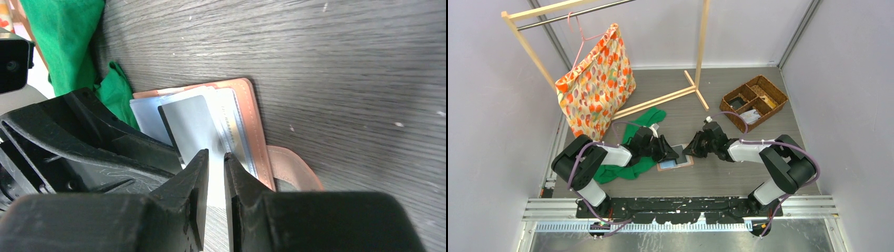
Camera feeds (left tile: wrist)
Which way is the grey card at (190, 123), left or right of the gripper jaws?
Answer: left
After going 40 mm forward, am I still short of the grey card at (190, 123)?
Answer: Nope.
